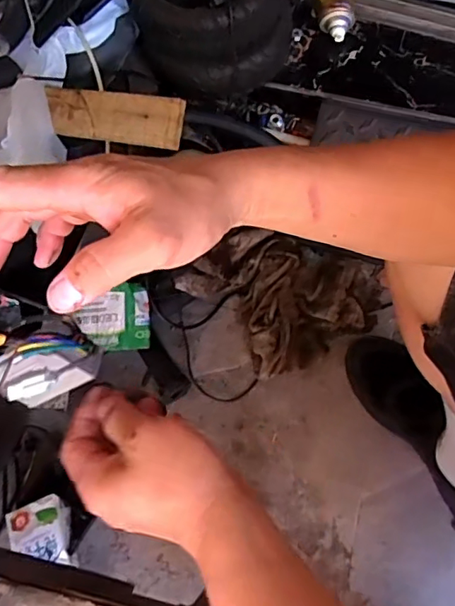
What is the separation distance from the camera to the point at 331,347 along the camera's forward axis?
2.695ft

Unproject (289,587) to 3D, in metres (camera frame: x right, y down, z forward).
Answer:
(0.036, 0.151, 0.330)

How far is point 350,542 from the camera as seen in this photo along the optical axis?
762 millimetres

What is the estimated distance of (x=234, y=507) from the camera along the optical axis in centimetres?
36.1

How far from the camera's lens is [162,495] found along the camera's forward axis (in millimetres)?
366

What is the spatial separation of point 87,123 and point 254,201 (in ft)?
1.697

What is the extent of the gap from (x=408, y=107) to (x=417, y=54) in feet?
0.383

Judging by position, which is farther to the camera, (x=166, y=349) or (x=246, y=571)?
(x=166, y=349)

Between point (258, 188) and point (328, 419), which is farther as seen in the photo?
point (328, 419)

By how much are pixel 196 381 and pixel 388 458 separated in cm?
29.4

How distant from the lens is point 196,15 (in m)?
0.708

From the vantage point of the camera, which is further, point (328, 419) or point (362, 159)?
point (328, 419)

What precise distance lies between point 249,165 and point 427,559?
2.117 feet

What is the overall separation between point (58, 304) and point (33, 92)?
0.579 meters

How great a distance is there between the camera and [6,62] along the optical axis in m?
0.779

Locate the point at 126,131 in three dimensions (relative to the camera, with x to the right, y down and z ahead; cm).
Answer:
(-13.9, -24.3, 70.9)

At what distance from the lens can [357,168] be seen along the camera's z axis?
325 mm

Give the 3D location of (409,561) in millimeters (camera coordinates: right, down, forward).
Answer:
(239, 320, 751)

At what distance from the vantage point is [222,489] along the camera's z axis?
0.366 m

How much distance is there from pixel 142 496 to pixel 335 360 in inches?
19.19

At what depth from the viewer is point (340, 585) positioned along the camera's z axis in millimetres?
747
